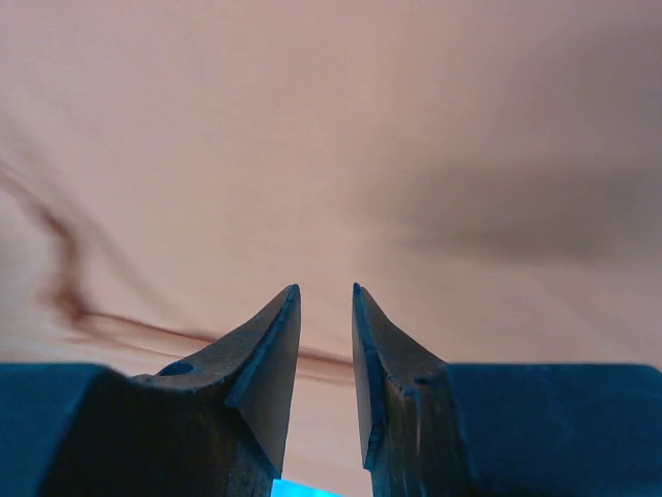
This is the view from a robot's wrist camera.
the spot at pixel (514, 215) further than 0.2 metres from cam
no
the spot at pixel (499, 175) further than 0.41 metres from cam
no
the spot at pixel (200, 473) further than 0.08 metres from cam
no
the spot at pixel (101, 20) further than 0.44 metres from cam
no
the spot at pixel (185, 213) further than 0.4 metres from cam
no
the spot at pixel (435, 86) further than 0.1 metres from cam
yes
